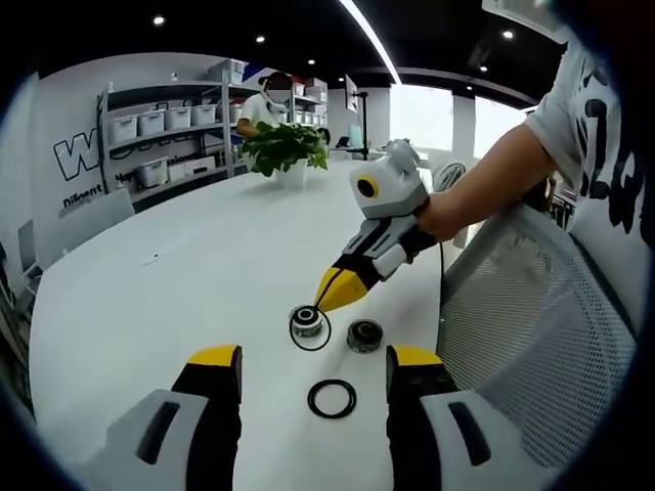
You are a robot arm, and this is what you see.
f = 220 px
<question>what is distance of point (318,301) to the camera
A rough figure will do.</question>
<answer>Approximately 0.21 m.</answer>
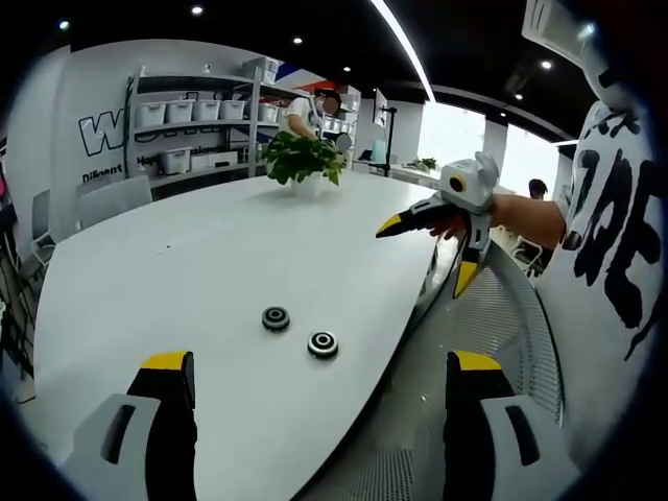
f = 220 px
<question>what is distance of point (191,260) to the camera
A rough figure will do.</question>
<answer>Approximately 0.45 m.</answer>
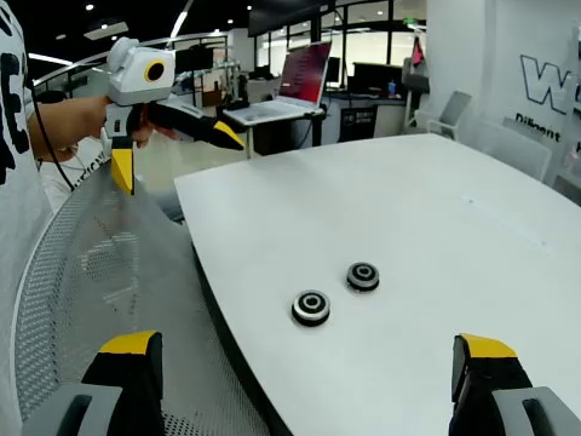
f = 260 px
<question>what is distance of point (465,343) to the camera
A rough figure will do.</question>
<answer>Approximately 0.08 m.</answer>
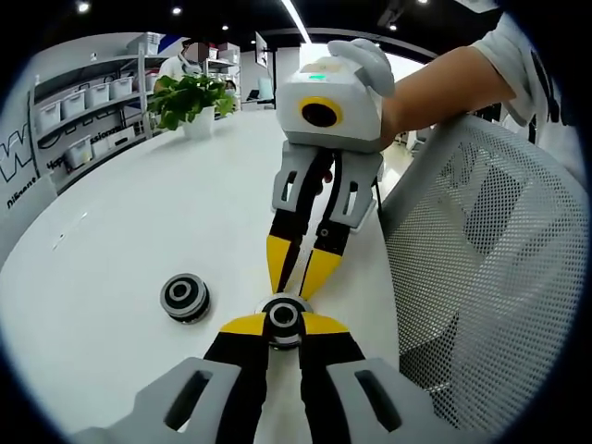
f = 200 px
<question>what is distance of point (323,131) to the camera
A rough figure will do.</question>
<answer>Approximately 0.11 m.</answer>
